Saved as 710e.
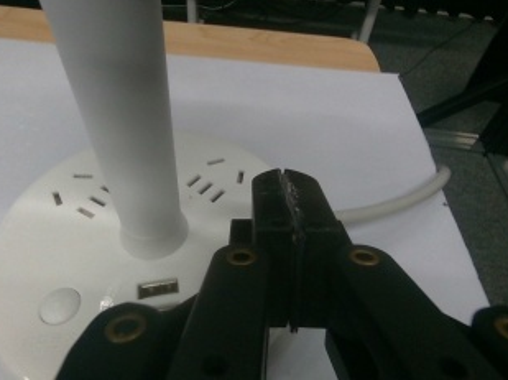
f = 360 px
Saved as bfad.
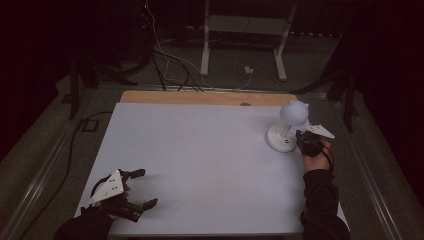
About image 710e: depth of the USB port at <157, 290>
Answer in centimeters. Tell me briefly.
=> Approximately 11.9 centimetres.
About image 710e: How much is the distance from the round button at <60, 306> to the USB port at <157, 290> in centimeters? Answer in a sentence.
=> I get 3.0 centimetres.
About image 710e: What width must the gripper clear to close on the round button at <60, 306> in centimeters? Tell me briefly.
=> roughly 1.2 centimetres
